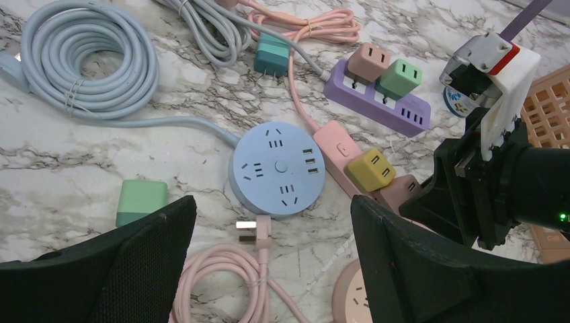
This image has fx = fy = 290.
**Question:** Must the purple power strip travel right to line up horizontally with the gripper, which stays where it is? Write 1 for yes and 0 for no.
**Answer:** 0

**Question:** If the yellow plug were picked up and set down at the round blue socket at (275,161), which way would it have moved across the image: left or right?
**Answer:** left

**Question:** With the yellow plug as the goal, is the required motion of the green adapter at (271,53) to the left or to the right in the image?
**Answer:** right

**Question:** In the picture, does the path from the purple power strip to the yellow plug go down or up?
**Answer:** down

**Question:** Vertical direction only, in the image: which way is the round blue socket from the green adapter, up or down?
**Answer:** down

